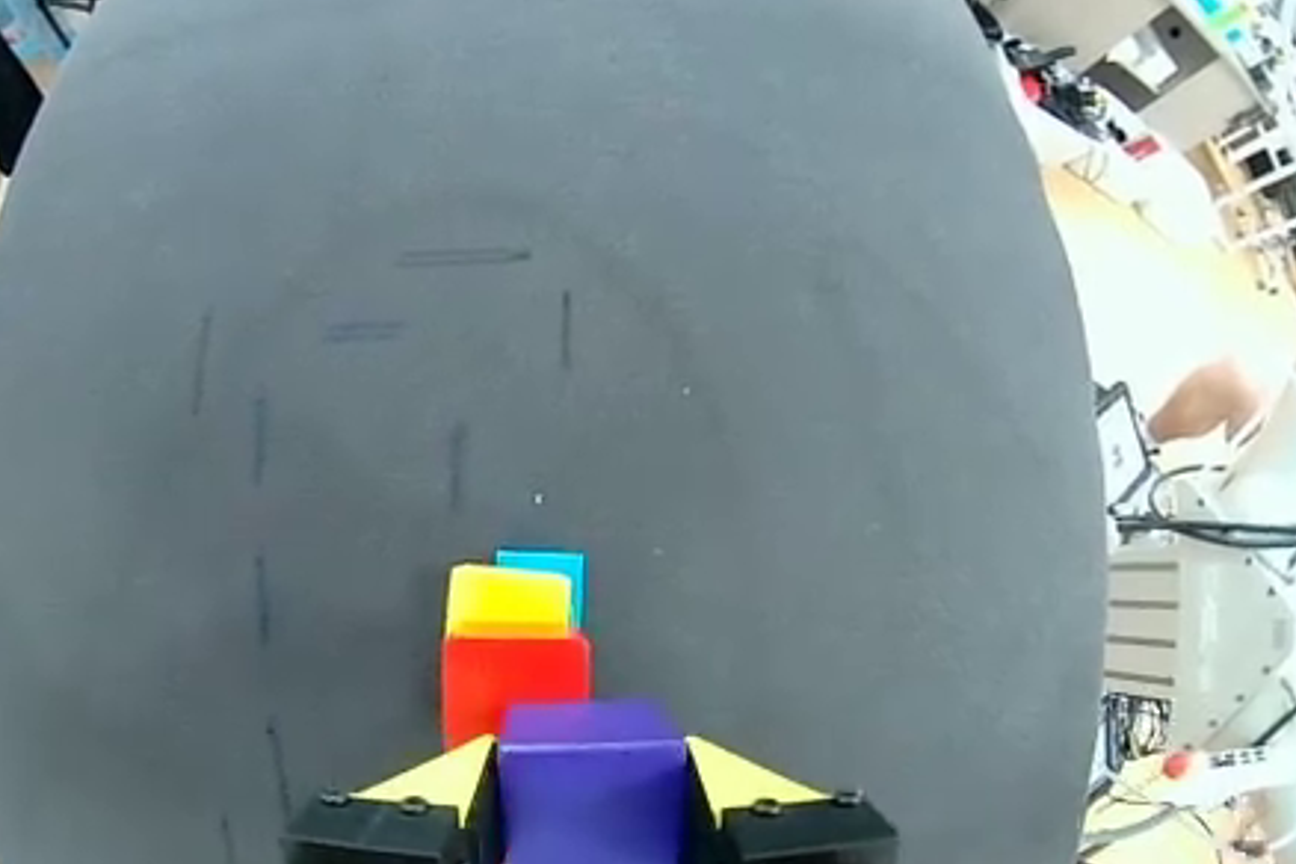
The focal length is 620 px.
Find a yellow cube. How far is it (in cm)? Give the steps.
Position in the image: (489, 599)
Edge pixels: (448, 600), (569, 600)
Size in pixels = 569 - 448 = 121 px
True size ≈ 3.1 cm
Distance = focal length · true size / size in pixels = 620 · 3.1 / 121 = 15.9 cm
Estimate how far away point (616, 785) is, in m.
0.098
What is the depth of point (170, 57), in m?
0.233
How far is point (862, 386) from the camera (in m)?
0.271
